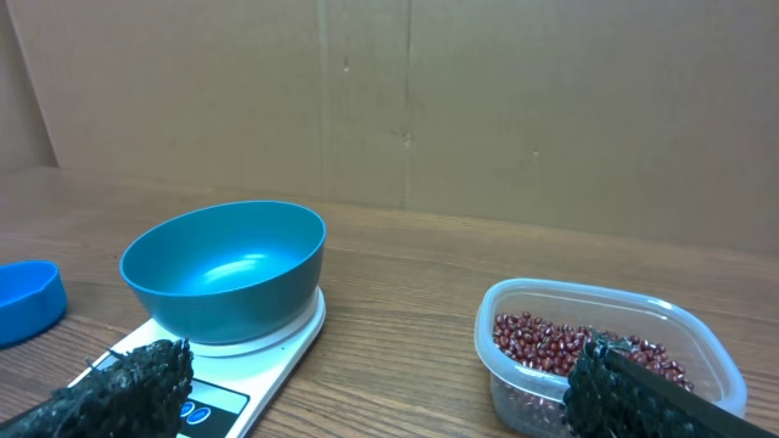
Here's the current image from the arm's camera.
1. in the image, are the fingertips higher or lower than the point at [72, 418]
higher
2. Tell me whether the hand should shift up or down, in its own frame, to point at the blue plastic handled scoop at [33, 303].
down
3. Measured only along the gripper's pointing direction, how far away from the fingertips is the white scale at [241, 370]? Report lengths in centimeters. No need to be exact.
16
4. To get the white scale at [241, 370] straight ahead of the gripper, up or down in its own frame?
down
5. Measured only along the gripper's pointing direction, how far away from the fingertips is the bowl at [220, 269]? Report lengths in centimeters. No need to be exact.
27
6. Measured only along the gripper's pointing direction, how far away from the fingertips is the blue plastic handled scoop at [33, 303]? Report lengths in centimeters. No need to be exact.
23
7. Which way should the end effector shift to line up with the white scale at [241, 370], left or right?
left
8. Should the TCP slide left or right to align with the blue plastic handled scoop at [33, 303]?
left
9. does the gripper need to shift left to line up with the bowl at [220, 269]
yes
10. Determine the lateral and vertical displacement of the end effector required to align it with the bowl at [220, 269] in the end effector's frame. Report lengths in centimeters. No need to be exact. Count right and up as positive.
-17, -15
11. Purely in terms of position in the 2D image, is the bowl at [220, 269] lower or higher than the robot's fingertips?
higher
